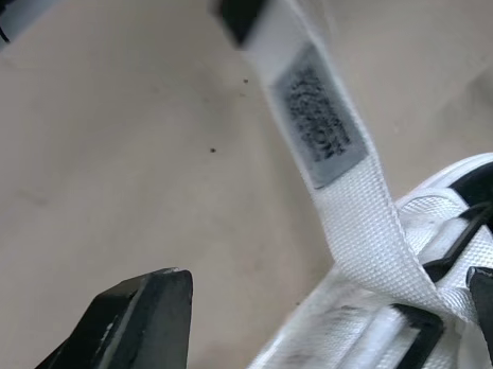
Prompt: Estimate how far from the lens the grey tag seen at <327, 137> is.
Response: Close to 132 mm.

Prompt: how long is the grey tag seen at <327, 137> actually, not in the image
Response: Estimated 39 mm.

